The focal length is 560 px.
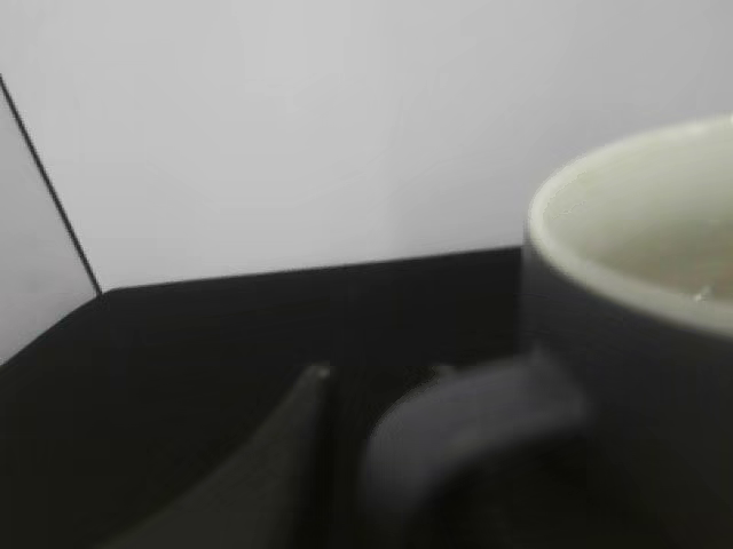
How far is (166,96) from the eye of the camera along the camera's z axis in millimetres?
430

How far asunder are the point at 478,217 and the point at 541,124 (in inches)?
3.44

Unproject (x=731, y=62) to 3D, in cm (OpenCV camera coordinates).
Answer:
(26.0, -13.8, 40.4)

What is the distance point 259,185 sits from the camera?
0.460 metres

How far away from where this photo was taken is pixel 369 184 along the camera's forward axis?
45.6cm

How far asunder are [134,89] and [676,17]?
0.391 m

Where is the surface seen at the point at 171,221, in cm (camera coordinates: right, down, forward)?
(-16.6, -2.9, 47.9)

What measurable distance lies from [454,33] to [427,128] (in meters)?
0.069

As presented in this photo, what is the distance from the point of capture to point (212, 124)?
1.437ft

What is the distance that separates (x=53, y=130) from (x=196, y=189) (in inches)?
4.53

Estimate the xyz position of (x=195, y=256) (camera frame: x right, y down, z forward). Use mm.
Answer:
(-150, 1, 494)

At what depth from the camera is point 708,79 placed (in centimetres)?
41.0

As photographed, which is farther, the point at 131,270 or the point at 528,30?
the point at 131,270

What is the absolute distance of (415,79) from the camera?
1.365 ft

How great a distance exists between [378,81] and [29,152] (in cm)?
27.9

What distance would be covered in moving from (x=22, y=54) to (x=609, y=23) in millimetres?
423

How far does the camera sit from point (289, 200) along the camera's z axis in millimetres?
466

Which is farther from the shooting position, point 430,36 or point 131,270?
point 131,270

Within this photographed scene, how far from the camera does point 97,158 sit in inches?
17.90

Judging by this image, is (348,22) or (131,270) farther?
(131,270)

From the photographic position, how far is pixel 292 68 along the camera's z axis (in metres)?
0.416
